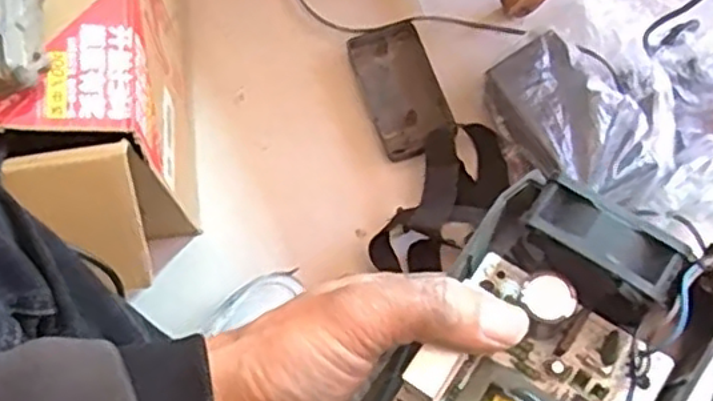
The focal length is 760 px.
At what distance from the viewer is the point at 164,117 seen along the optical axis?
686 millimetres

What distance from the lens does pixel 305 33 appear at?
89.1 cm

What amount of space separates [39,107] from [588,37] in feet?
1.83

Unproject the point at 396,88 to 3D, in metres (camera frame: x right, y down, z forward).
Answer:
(0.045, -0.125, 0.858)

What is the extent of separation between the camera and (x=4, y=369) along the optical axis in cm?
27.6

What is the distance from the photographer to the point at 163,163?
676 mm

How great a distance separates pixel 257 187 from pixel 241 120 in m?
0.08

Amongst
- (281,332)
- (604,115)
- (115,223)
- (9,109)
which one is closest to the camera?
(281,332)

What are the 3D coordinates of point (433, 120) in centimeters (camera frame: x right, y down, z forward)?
(8.4, -8.7, 83.3)

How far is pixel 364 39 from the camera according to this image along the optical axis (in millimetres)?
878

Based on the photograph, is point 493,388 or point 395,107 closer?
point 493,388

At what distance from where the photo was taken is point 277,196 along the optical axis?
85.1 centimetres

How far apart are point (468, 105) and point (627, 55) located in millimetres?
170

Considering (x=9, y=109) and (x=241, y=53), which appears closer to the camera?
(x=9, y=109)

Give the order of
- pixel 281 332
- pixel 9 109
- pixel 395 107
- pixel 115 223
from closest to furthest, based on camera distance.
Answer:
pixel 281 332, pixel 9 109, pixel 115 223, pixel 395 107

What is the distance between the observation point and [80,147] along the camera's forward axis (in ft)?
1.84

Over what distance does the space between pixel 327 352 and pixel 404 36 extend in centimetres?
64.6

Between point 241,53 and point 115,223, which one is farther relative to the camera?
point 241,53

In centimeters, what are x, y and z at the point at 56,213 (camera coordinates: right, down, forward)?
(-23.6, 1.0, 59.9)

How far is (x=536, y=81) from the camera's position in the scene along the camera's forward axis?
0.76 m

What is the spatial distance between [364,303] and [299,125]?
1.968 ft

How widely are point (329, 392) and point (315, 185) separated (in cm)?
57.7

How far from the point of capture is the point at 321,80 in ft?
2.86
